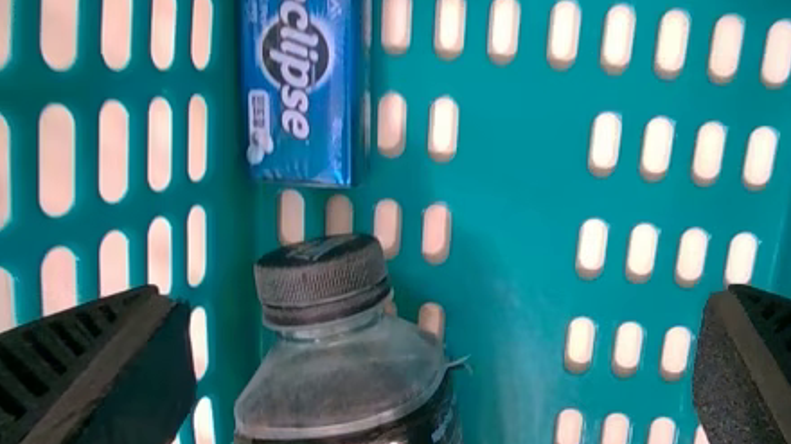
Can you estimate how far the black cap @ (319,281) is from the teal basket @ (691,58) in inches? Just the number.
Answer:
5.5
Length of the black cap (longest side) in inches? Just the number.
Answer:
1.5
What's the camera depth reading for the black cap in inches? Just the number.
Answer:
8.0
